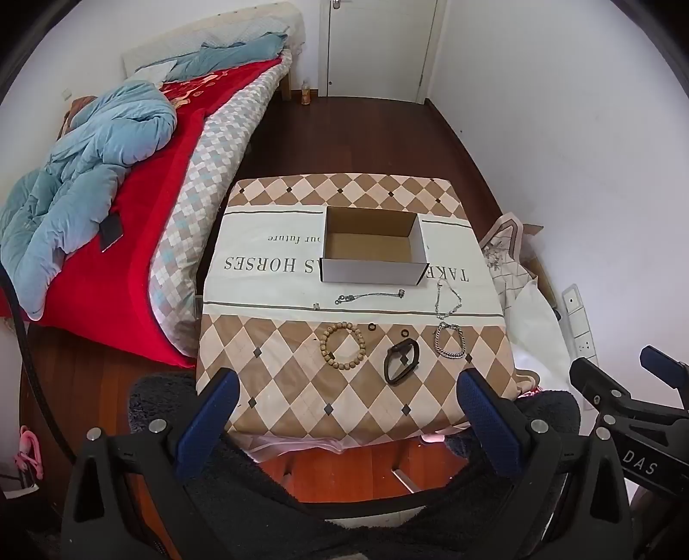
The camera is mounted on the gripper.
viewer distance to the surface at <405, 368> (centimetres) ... 40.8
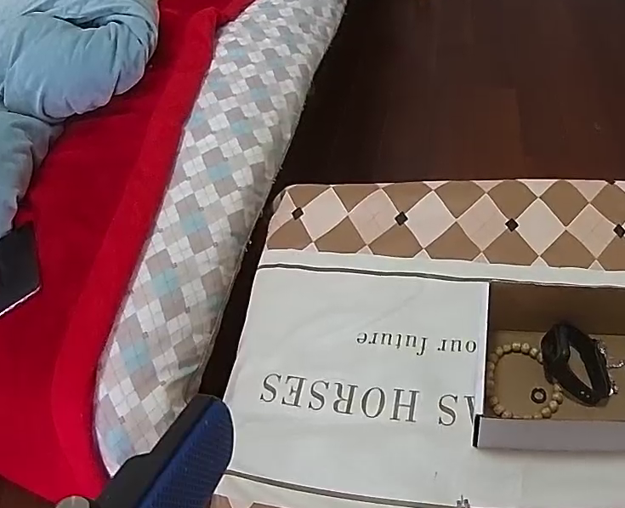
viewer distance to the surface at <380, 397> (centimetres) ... 43.9
